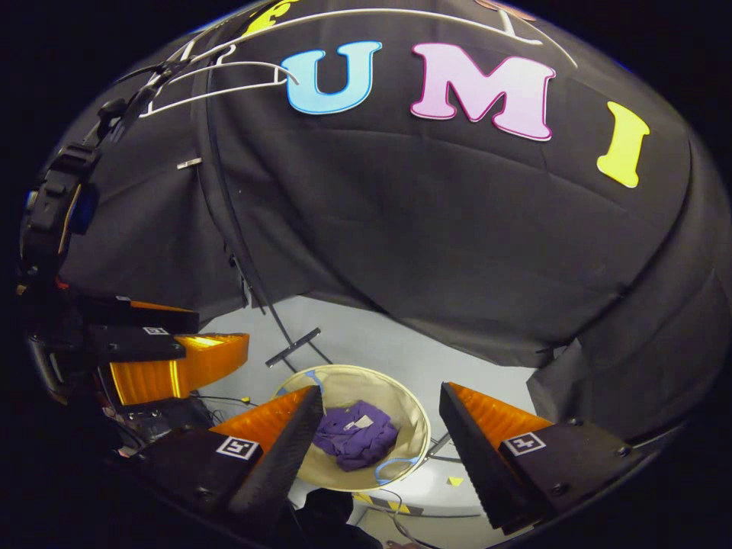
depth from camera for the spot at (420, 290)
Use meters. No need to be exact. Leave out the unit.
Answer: 0.84
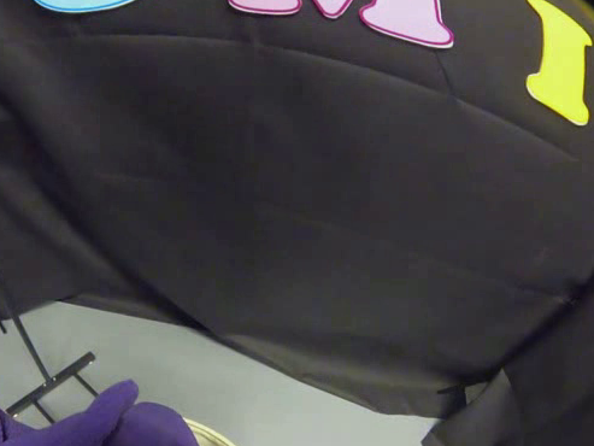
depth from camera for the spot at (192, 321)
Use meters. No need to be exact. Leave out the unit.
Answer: 0.97
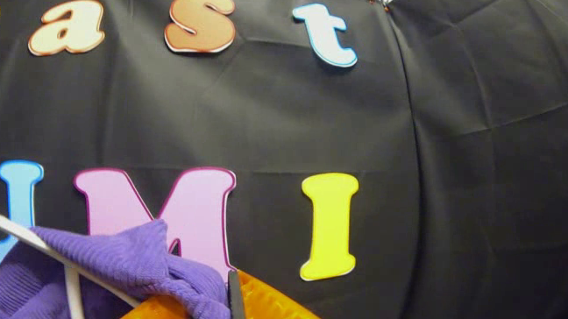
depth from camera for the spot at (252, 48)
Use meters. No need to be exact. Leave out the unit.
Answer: 0.66
